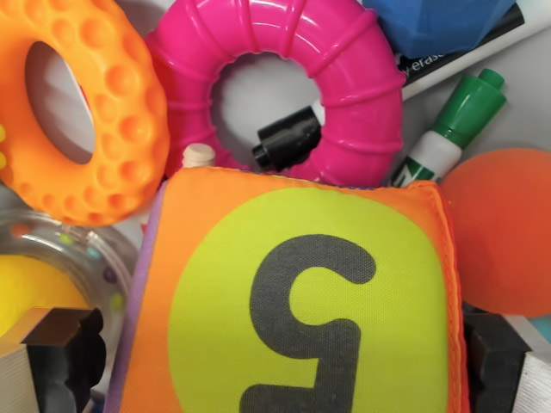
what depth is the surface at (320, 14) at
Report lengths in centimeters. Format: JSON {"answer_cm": 13.0}
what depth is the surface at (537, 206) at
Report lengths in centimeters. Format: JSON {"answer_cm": 13.5}
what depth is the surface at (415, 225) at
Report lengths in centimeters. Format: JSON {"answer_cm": 10.4}
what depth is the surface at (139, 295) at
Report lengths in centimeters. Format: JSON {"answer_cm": 9.8}
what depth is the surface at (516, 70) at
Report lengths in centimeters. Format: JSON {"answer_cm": 16.8}
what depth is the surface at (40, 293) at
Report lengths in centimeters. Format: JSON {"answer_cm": 15.8}
